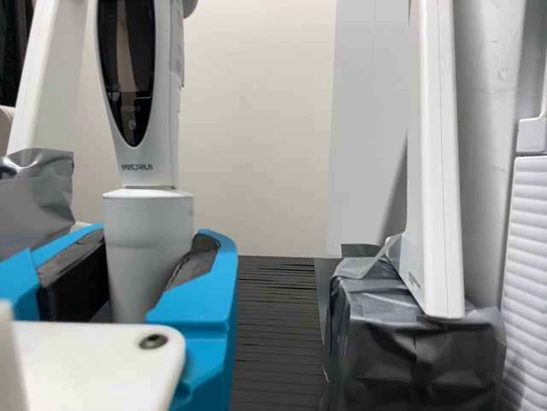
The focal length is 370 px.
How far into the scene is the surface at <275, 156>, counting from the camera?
87.5 cm
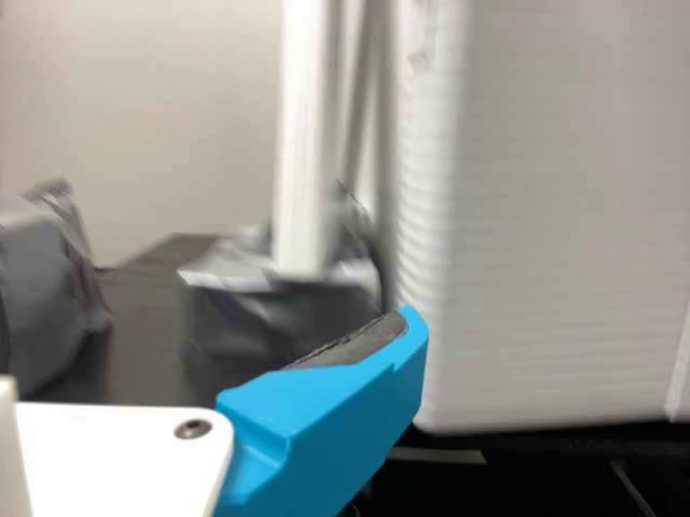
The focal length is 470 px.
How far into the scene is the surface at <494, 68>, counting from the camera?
17.3 cm
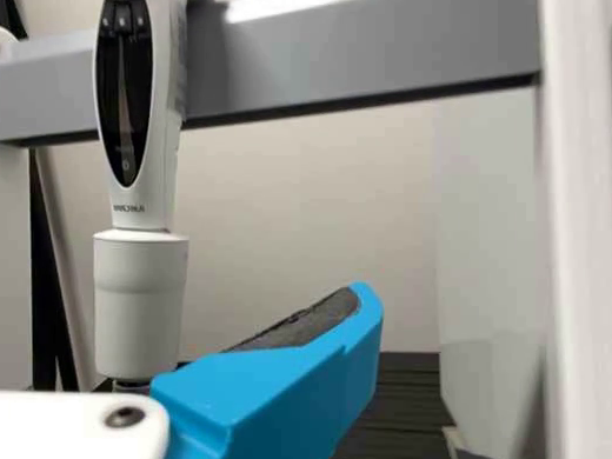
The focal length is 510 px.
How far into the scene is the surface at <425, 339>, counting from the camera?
81.8 cm
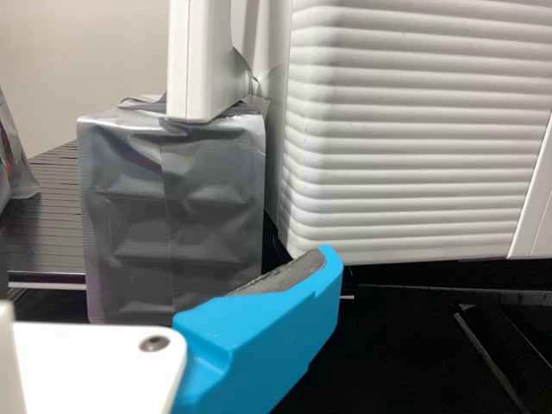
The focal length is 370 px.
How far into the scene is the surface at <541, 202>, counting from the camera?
20.1 cm
